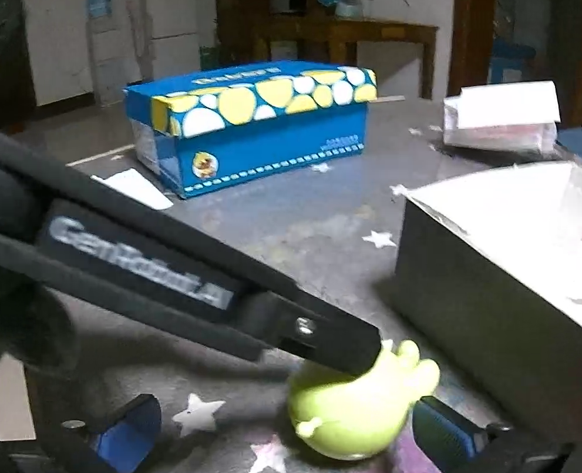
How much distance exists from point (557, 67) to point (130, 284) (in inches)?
161.21

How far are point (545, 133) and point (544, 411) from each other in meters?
0.363

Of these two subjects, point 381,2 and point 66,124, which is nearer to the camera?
point 381,2

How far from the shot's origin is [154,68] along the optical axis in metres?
4.027

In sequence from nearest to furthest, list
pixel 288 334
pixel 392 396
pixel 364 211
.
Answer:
pixel 288 334, pixel 392 396, pixel 364 211

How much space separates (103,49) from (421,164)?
14.462ft

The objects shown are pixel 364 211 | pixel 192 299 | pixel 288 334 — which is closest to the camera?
pixel 192 299

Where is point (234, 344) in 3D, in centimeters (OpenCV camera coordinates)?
(-1.1, 2.1, 8.1)

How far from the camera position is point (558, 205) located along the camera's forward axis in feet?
0.997

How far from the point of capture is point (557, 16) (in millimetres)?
2995

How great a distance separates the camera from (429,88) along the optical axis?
2585mm

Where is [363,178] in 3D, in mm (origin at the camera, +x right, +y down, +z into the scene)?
(72, -58, 430)

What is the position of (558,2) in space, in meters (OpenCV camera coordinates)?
(2.360, -2.192, 2.949)

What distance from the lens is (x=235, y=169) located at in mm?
411

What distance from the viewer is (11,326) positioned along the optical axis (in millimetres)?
99

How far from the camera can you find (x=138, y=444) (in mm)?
106

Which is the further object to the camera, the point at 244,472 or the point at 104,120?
the point at 104,120

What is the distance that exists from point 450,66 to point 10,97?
3.980 metres

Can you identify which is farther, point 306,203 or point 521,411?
point 306,203

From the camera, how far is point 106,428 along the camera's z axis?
0.299 ft

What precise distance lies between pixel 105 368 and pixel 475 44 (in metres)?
2.762

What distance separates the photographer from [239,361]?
0.720ft

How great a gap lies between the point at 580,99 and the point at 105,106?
4.097 m
